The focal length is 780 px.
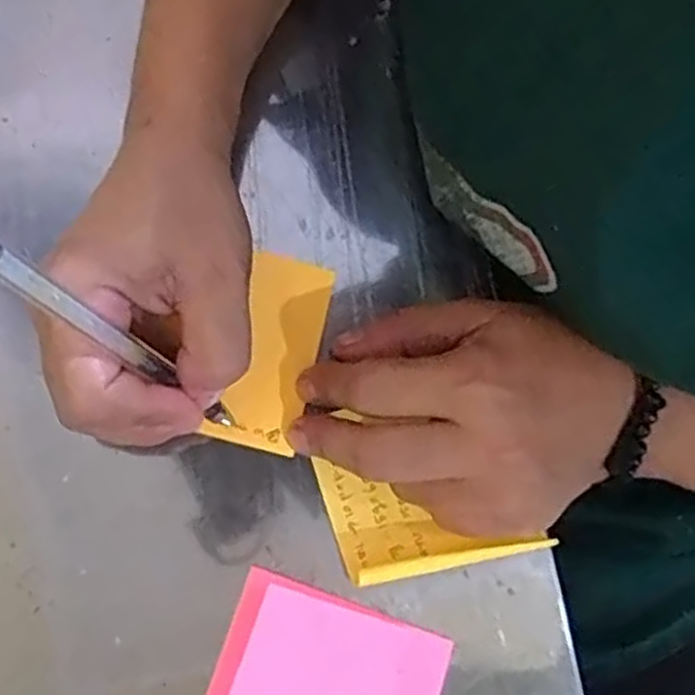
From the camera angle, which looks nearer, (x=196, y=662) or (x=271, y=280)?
(x=196, y=662)

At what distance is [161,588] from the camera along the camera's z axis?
28.6 centimetres

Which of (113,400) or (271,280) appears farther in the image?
(271,280)

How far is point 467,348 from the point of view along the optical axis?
10.55 inches

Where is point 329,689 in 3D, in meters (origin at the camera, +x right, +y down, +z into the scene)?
(-0.007, 0.116, 0.275)

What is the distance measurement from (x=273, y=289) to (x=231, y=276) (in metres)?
0.062

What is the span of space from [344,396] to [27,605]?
0.451ft

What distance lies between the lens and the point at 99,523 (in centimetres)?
28.7

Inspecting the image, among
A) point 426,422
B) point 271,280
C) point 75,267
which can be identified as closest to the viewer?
point 75,267

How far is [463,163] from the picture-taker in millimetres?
282

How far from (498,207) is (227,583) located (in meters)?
0.166

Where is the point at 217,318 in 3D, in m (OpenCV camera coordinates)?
(-0.042, -0.009, 0.246)

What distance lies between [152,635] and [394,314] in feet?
0.482

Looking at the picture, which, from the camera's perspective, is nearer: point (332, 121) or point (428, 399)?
point (428, 399)

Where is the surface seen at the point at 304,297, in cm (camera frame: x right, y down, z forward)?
(-1.7, -2.0, 31.0)

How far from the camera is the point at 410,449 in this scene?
0.862 ft

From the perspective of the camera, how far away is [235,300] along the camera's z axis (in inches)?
9.73

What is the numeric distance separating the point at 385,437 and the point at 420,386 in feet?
0.068

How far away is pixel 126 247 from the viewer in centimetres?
23.8

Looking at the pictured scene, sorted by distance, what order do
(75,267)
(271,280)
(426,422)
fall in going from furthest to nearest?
(271,280) > (426,422) > (75,267)

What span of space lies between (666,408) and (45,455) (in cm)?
22.5

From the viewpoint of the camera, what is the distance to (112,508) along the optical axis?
0.289 metres

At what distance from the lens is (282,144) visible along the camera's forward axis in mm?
322
